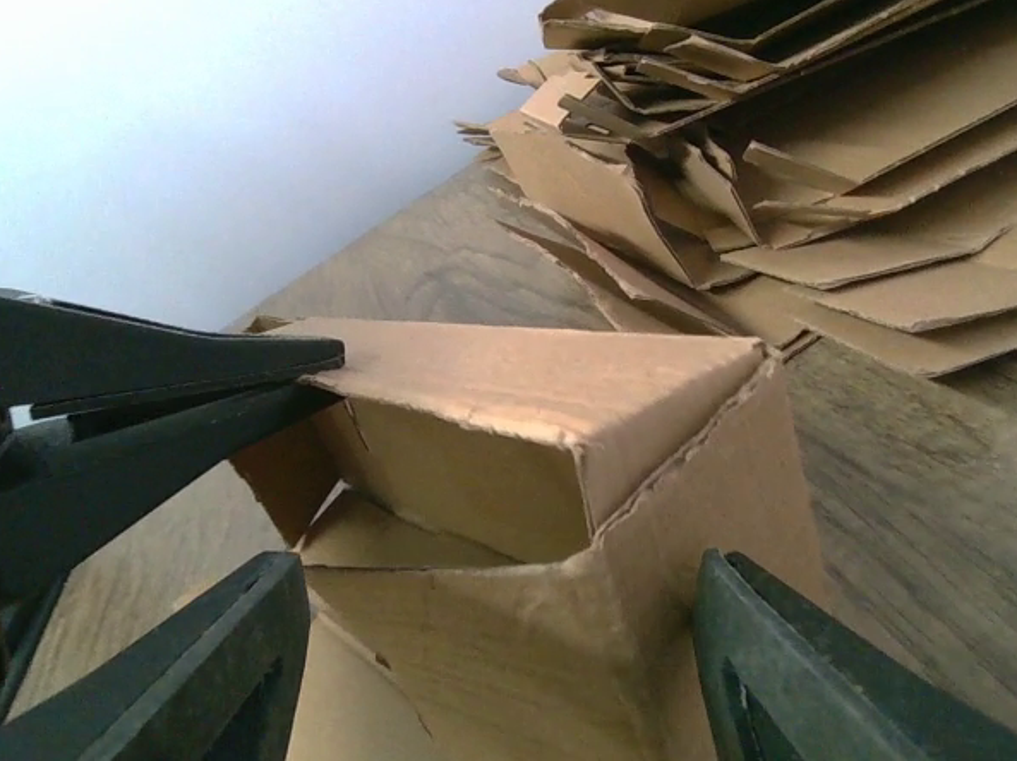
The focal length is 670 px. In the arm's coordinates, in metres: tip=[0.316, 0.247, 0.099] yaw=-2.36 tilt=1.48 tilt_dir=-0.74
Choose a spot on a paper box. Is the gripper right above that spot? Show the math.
Paper box: at (551, 436)
Where the gripper would land: (518, 615)
Offset right in the image: about 0.016 m
Offset up in the image: about 0.005 m
Image right, in the arm's axes = (cos(yaw), sin(yaw)) = (cos(-2.36), sin(-2.36)) = (-0.710, -0.704)
Image up, in the arm's axes = (-sin(yaw), cos(yaw)) = (0.704, -0.710)
Move = offset right * image right + offset up * image up = 0.016 * (-0.710, -0.704) + 0.005 * (0.704, -0.710) = (-0.008, -0.015) m
New position = tip + move = (0.316, 0.247) + (-0.008, -0.015) = (0.308, 0.232) m
Distance to move = sqrt((-0.008)^2 + (-0.015)^2) = 0.017 m
Lined up (within 0.02 m)? 0.017 < 0.02, so yes
